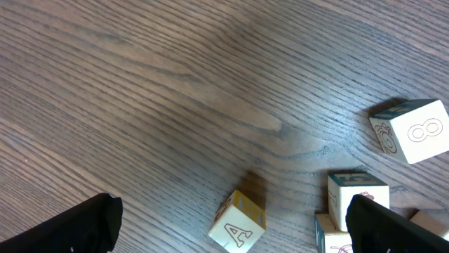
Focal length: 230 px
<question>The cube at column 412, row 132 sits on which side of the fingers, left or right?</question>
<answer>right</answer>
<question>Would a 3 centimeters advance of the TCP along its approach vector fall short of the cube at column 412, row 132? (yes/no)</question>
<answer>Yes.</answer>
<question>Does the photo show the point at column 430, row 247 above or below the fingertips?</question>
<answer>Below.</answer>
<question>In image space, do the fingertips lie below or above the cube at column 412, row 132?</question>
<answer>Below.</answer>
